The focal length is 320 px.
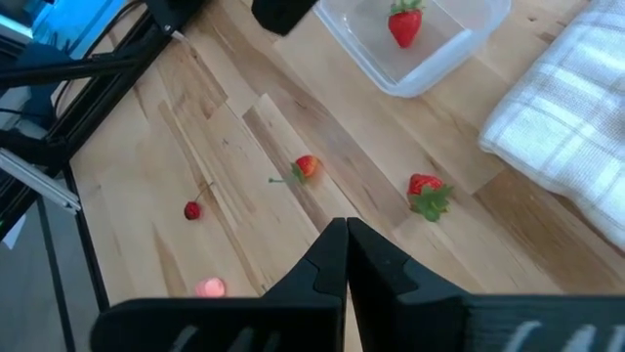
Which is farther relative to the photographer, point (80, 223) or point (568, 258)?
point (80, 223)

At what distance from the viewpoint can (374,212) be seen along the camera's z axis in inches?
12.05

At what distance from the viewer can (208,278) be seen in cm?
37.5

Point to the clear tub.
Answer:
(419,41)

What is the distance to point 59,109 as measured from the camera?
0.600m

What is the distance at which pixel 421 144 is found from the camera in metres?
0.301

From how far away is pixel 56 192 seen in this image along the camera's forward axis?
1.676 feet

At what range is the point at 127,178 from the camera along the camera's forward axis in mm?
479

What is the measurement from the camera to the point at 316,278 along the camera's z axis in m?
0.065

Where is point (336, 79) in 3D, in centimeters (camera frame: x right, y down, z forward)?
(1.8, -10.9, 35.5)

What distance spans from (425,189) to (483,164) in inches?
2.44

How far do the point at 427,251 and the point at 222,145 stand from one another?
10.96 inches

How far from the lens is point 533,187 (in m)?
0.255

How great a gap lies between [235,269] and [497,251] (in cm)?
26.7

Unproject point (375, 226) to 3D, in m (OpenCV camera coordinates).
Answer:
(0.053, 0.047, 0.304)

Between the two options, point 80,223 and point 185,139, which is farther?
point 80,223

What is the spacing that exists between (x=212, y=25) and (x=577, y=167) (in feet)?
1.552

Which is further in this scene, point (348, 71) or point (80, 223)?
point (80, 223)
